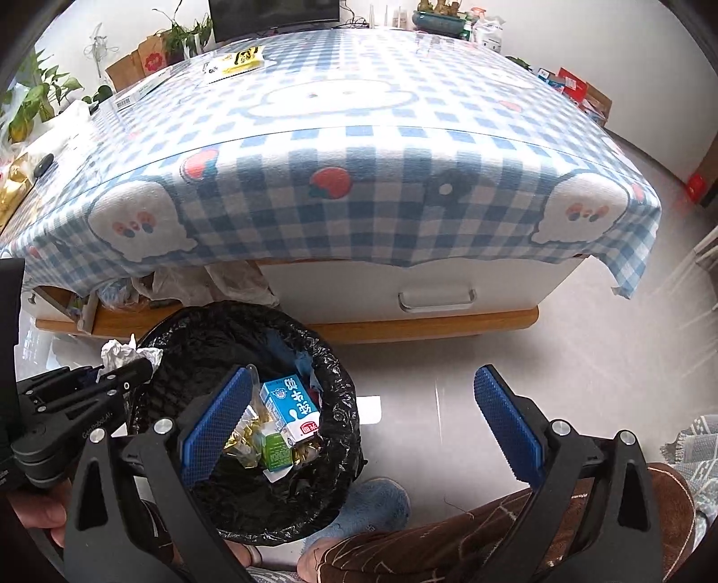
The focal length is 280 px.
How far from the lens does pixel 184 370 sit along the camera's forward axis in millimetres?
315

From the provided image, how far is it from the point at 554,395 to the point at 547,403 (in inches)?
1.17

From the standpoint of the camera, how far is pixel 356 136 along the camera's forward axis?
0.432 feet

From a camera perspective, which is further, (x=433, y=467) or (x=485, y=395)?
(x=433, y=467)

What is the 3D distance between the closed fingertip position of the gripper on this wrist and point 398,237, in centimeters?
9.5

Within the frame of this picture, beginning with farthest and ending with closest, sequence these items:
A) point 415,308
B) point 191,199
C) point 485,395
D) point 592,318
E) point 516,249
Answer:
point 592,318, point 415,308, point 516,249, point 191,199, point 485,395

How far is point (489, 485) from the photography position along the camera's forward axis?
0.42 metres

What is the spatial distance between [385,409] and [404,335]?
0.19 m

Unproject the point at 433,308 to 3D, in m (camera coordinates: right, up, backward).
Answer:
(0.083, -0.021, -0.338)

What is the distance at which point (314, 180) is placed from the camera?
0.456 feet

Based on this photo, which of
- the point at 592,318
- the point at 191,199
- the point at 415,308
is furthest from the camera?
the point at 592,318

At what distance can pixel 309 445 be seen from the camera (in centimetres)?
41.2

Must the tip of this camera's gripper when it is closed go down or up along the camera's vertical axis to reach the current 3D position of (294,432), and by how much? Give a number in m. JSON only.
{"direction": "down", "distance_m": 0.175}

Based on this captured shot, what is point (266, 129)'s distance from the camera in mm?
139

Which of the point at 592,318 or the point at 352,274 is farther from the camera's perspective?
the point at 592,318

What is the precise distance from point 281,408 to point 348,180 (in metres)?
0.36

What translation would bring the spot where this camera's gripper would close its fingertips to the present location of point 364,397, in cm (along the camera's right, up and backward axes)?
(-0.4, -16.7, -38.0)

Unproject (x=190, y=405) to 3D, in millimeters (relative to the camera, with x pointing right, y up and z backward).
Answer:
(-59, -38, -74)

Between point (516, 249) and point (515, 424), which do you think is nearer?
point (515, 424)

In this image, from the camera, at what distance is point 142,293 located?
0.35m

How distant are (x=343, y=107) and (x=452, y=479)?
1.932 ft

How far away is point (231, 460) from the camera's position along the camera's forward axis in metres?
0.35

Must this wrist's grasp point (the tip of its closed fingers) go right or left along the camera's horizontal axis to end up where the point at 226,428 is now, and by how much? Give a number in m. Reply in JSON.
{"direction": "left", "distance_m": 0.051}

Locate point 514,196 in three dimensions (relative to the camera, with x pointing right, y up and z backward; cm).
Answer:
(9.4, 6.1, -15.0)

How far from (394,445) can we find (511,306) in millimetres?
329

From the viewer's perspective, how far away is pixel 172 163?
0.12 m

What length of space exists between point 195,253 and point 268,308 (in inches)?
5.17
